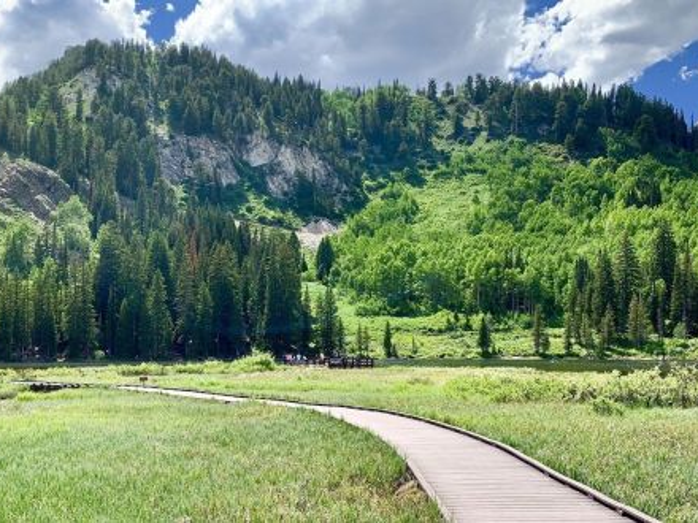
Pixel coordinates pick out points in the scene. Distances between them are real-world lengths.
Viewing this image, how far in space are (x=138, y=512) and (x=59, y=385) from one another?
50.8m

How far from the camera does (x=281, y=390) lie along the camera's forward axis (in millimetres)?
60223

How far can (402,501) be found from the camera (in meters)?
18.4

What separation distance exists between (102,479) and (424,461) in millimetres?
9493

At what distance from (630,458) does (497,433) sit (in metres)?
6.68

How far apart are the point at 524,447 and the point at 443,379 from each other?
4614cm

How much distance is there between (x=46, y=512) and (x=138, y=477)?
13.7ft

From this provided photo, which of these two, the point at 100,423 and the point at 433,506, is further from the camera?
the point at 100,423

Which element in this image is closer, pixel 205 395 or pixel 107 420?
pixel 107 420

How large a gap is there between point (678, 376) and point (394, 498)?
3222 centimetres

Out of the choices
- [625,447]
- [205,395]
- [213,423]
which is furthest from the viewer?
[205,395]

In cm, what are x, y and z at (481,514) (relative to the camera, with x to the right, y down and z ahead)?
(283, 542, 1619)

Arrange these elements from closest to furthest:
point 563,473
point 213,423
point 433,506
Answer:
point 433,506 < point 563,473 < point 213,423

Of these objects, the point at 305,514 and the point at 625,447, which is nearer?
the point at 305,514

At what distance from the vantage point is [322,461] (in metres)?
23.6

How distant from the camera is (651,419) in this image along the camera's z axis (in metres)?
35.1

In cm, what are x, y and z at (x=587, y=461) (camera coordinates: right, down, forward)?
(702, 591, 2231)

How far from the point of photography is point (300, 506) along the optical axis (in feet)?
60.2

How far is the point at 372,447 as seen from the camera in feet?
84.0

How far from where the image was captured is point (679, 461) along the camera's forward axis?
22.7m

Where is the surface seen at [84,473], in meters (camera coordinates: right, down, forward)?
(-7.96, 6.39, 22.47)

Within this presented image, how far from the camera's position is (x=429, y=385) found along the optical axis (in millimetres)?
63471

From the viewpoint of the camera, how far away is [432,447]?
2575cm
